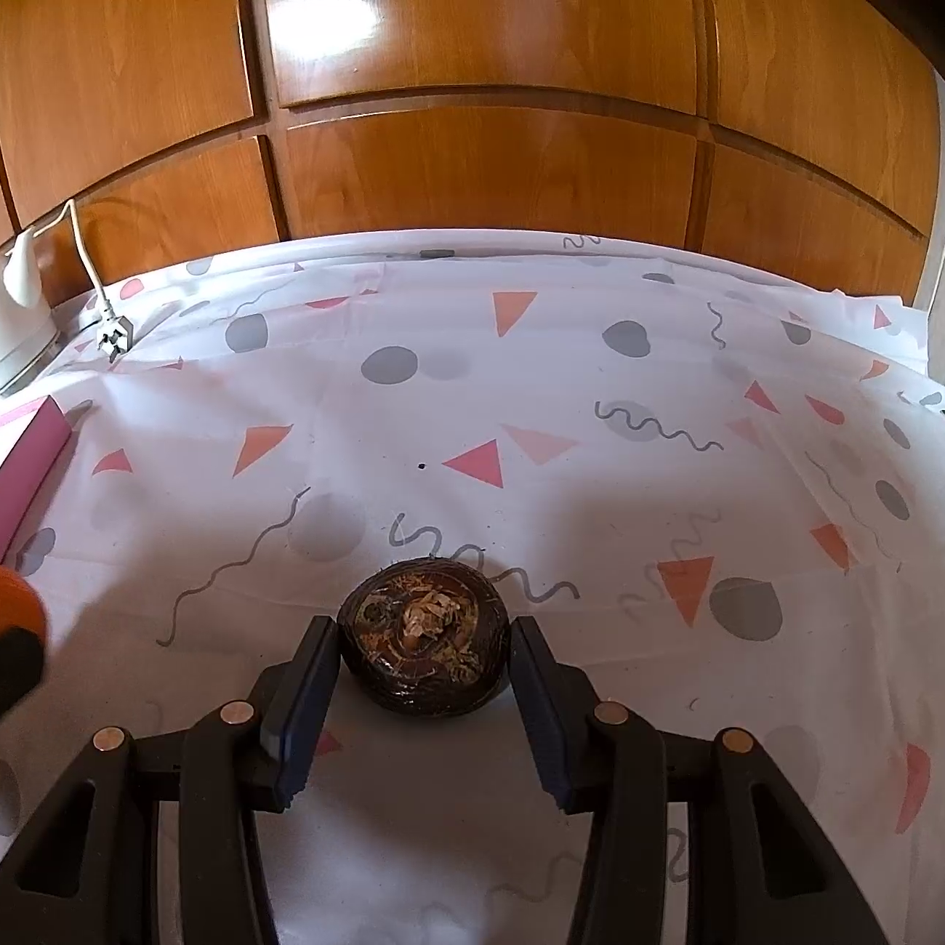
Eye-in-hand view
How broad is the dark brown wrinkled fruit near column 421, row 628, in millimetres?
44
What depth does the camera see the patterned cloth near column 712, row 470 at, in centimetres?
16.9
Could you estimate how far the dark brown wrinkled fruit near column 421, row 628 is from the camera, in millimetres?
106
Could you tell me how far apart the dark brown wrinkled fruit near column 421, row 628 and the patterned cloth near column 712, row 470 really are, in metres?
0.152
